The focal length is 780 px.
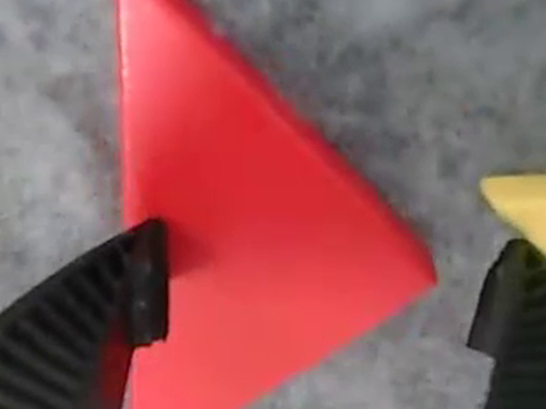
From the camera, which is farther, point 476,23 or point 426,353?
point 426,353

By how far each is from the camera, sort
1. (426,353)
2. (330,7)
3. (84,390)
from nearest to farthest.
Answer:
(84,390) < (330,7) < (426,353)

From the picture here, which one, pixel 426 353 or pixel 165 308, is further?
pixel 426 353

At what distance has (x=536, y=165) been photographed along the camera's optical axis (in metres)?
0.128

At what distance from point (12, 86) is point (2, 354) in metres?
0.043

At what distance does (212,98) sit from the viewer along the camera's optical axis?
11.0cm

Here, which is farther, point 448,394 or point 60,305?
point 448,394

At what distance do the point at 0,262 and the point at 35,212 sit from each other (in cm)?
1.2

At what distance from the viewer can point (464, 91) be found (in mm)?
121

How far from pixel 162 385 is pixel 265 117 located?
0.052 meters

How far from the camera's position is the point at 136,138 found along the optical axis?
113mm

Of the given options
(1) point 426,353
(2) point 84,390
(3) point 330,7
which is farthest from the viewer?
(1) point 426,353

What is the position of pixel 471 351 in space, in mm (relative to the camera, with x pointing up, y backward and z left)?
(-26, -147, -35)

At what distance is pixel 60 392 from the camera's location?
0.300ft

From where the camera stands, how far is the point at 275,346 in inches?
5.18

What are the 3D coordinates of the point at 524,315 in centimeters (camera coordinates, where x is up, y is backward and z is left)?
(-1.4, -10.7, -3.2)

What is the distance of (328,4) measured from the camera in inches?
4.43

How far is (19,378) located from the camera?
3.61 inches

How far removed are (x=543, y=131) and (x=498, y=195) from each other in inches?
0.48

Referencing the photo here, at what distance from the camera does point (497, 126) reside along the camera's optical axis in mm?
124

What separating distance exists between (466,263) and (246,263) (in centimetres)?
3.9

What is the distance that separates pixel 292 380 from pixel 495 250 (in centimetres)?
4.4

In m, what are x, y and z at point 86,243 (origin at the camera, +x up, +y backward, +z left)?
(-0.007, -0.132, 0.032)
